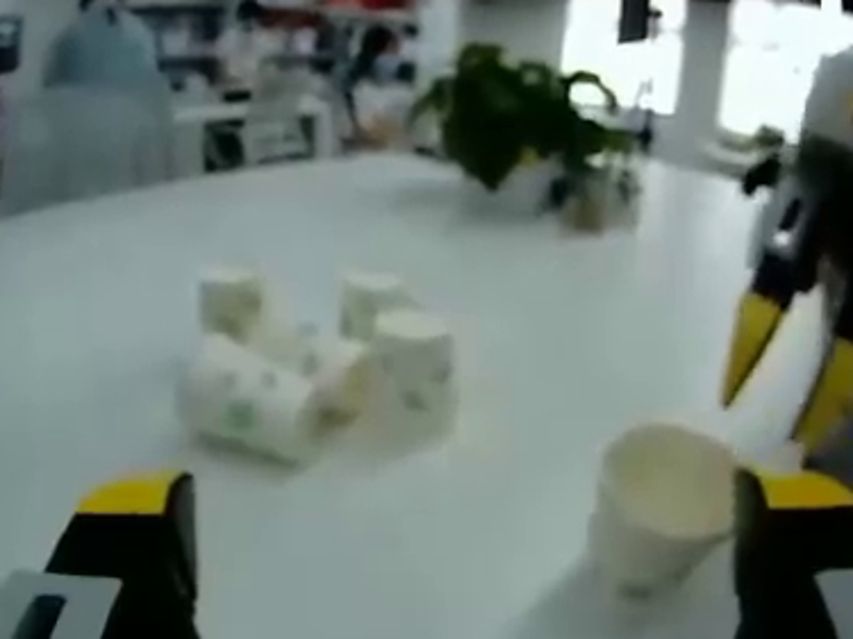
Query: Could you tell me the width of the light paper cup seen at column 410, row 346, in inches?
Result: 1.9 inches
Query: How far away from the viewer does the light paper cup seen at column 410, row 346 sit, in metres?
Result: 0.291 metres
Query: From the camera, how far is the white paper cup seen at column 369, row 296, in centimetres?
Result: 35.1 centimetres
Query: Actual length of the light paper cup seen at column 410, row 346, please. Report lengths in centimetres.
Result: 8.6 centimetres
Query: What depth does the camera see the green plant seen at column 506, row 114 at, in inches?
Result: 28.7 inches
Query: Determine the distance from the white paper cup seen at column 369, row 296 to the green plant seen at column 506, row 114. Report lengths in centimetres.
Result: 48.3 centimetres
